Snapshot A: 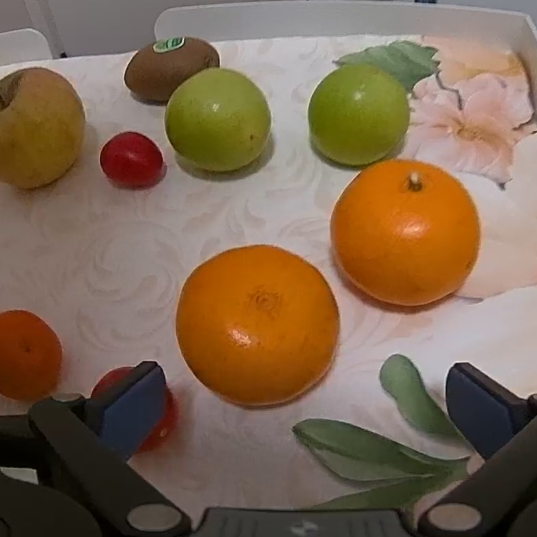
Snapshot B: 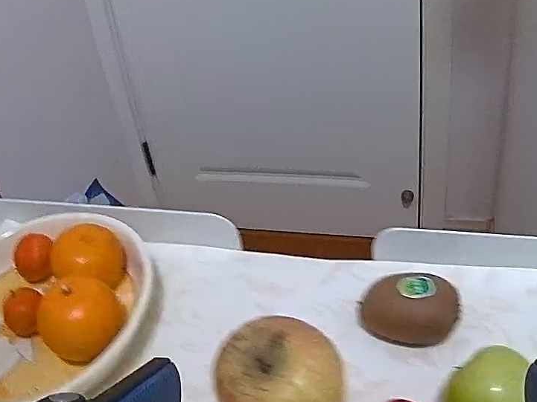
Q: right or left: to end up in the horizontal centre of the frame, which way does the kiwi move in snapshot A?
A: right
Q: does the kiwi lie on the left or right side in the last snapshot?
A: right
